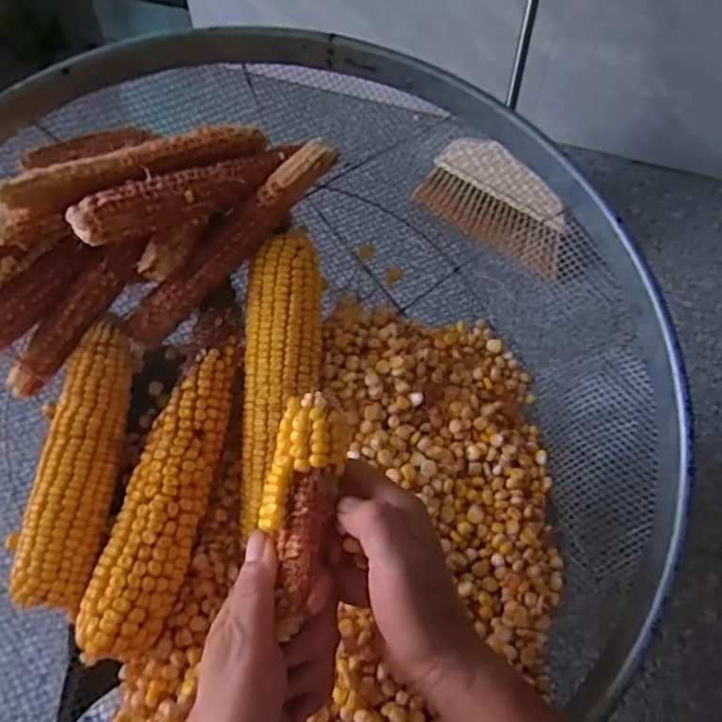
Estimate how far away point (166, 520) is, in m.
0.367
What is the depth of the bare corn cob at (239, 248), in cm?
42.2
